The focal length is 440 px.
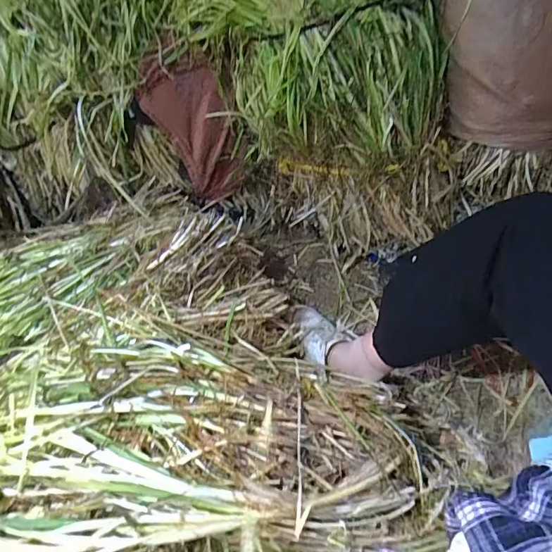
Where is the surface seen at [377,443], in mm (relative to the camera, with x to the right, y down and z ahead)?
(135, 222, 576)

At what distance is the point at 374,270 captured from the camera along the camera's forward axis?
957mm

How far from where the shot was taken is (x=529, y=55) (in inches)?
28.68

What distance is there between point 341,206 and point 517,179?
0.350 m

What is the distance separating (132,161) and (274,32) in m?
0.405

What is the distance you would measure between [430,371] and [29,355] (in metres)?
0.689

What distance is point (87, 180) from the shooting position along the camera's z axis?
961mm

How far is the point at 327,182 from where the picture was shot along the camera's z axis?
0.880 m

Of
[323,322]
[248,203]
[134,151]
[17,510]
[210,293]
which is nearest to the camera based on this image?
[17,510]

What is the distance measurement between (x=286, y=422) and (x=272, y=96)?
52.7cm

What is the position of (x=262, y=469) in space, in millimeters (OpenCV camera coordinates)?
(-17, 240, 539)

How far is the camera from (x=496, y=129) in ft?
2.668

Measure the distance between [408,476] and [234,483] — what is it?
0.757 ft

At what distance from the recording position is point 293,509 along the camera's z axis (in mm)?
503

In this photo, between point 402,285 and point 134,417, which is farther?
point 402,285

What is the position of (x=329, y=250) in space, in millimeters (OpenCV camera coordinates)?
(121, -58, 976)

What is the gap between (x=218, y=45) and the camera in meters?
0.766

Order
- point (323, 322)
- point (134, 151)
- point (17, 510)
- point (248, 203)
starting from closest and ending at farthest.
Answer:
point (17, 510) < point (323, 322) < point (134, 151) < point (248, 203)

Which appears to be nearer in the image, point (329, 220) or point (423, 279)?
point (423, 279)

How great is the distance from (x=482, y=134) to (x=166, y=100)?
613 mm

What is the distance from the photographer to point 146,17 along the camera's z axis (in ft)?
2.498

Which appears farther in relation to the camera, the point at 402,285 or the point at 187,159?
the point at 187,159

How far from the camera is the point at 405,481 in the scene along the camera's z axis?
0.570 meters
